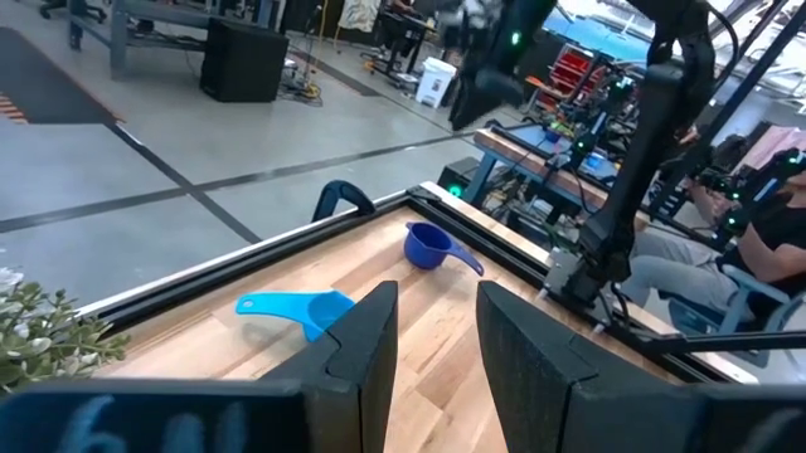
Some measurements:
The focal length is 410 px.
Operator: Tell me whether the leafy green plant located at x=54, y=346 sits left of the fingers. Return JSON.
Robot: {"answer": true}
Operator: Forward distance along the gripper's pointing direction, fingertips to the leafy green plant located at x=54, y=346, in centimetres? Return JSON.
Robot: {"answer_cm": 2.8}
